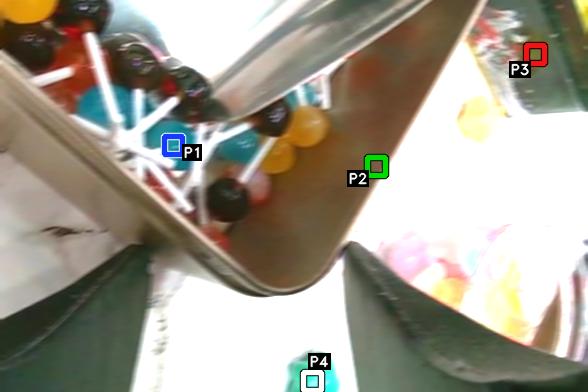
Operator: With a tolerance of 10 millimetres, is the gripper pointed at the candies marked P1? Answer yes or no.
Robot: no
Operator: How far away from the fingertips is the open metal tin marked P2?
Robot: around 43 millimetres
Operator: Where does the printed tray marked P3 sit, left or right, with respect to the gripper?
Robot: right
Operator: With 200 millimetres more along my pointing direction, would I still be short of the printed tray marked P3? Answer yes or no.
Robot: no
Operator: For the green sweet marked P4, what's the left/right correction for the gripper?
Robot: 23 millimetres right
